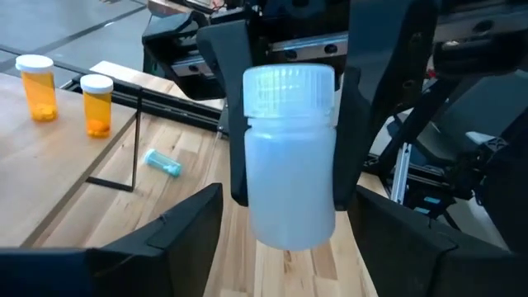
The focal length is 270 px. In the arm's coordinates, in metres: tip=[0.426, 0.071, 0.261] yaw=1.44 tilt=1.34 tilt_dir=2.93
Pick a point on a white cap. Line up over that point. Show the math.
White cap: pixel (289, 89)
Spot straight below the gripper: (290, 197)
Error right in the picture ≈ -0.015 m
Error up in the picture ≈ 0.001 m
Picture right, in the arm's axes = (cos(yaw), sin(yaw)) = (cos(1.44), sin(1.44)) = (0.130, 0.991)
Picture up, in the arm's axes = (-sin(yaw), cos(yaw)) = (-0.991, 0.130)
Move = error right × picture right + error up × picture up = -0.015 × (0.130, 0.991) + 0.001 × (-0.991, 0.130) = (-0.003, -0.015) m
Goal = tip + move = (0.426, 0.071) + (-0.003, -0.015) = (0.423, 0.056) m
Distance to move = √((-0.003)² + (-0.015)²) = 0.015 m
Lined up to begin with (within 0.02 m)? 0.015 < 0.02, so yes
